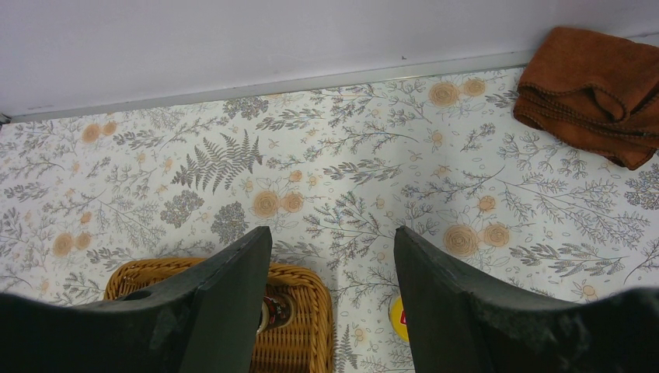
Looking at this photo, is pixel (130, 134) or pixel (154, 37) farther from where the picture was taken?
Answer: pixel (130, 134)
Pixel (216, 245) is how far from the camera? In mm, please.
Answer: around 477 millimeters
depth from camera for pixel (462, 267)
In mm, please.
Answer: around 95 millimeters
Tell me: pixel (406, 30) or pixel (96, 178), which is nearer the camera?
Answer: pixel (406, 30)
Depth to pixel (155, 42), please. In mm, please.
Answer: around 476 millimeters
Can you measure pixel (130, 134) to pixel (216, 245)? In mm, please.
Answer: around 278 millimeters
